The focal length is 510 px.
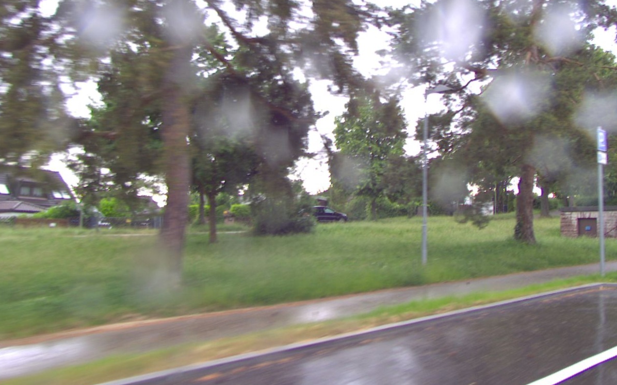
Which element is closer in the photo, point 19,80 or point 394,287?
point 19,80

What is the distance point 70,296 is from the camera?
7.83 metres

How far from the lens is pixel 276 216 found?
26.0 meters

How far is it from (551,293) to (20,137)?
9.20 metres

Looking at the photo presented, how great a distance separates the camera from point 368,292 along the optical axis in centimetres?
988

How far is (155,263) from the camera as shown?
368 inches

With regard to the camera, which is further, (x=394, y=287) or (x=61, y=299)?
(x=394, y=287)

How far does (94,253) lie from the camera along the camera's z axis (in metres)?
16.4

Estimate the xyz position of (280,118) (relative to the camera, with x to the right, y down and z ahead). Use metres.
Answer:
(-0.69, -1.75, 12.54)

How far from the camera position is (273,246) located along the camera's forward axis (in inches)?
749

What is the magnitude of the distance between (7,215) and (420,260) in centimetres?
3872

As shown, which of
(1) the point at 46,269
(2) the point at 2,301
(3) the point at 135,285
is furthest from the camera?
(1) the point at 46,269

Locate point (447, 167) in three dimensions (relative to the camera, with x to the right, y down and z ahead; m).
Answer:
(3.86, -0.66, 14.27)

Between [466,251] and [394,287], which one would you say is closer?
[394,287]

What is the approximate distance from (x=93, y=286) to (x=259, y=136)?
5699 mm

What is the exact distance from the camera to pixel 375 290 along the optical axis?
10199 mm

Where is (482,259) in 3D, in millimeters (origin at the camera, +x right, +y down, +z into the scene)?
(4817, 1785, 14230)

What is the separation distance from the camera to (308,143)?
11870mm

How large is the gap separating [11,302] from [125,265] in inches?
273

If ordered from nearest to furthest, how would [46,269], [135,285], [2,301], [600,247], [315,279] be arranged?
[2,301]
[135,285]
[315,279]
[46,269]
[600,247]

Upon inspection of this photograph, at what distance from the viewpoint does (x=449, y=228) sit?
2876cm

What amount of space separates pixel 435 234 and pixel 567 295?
616 inches

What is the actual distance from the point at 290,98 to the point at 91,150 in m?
4.64
